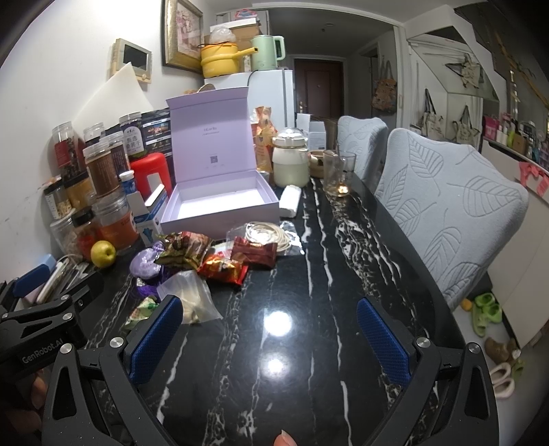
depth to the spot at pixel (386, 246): 34.6 centimetres
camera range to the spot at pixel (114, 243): 33.8 centimetres
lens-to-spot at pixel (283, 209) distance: 43.7 centimetres
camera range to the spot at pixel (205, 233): 37.0 centimetres
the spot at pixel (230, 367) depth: 19.0 centimetres
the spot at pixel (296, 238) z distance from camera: 36.5 centimetres
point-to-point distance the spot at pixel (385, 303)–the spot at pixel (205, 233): 31.6 centimetres
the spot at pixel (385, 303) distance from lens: 24.4 centimetres
